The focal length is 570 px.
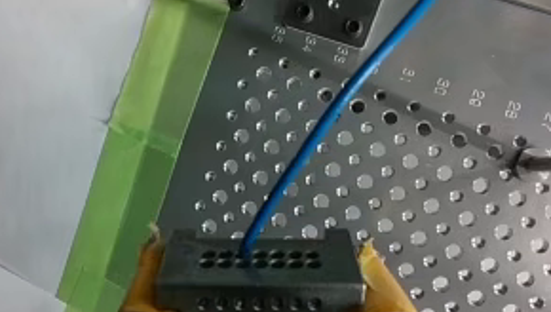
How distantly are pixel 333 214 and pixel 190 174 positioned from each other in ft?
0.30

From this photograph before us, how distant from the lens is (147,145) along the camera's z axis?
36.3 centimetres

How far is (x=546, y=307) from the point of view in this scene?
0.32m

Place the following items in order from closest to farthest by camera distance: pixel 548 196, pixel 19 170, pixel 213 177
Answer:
pixel 548 196 < pixel 213 177 < pixel 19 170

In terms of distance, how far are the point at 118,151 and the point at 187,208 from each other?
5.9cm

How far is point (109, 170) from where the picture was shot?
36.8cm

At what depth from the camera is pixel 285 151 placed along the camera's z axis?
1.140 feet

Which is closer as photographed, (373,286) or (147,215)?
(373,286)

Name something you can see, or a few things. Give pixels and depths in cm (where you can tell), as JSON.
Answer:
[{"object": "black connector", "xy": [261, 269], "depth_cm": 11.6}, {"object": "blue cable", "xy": [320, 136]}, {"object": "perforated table", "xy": [437, 253], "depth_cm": 33.1}]

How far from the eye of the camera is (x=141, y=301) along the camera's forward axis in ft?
0.38

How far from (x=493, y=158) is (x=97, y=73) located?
24.7cm

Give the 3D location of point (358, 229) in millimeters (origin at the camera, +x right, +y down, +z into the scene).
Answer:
(49, 43, 339)

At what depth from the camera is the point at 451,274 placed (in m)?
0.33

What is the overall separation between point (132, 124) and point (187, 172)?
0.05 metres

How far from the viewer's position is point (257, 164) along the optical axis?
35.0cm

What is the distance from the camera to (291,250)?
0.401 feet

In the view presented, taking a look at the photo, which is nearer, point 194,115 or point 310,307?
point 310,307

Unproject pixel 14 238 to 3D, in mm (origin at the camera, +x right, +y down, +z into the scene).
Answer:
(-178, 56, 381)
